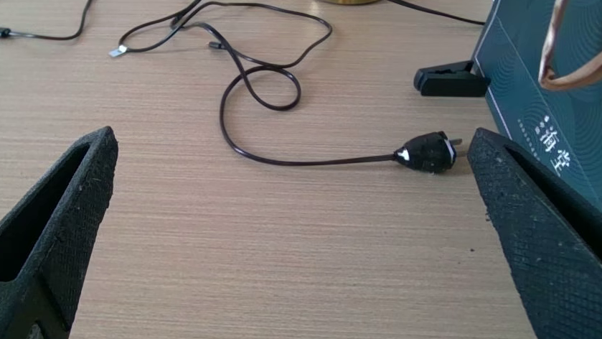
[request] What's the camera depth reading for point column 288, row 43?
[reply] The camera is separated from point column 288, row 43 by 19 in.
[request] Say the depth of point column 251, row 335.
[reply] Point column 251, row 335 sits 11 in from the camera.
[request] Camera-to-point column 138, row 318 range?
[reply] From where the picture was taken, point column 138, row 318 is about 11 in away.
[request] closer one? point column 295, row 12 / point column 39, row 296
[reply] Comparing how far point column 295, row 12 and point column 39, row 296 are from the camera, the nearer is point column 39, row 296.
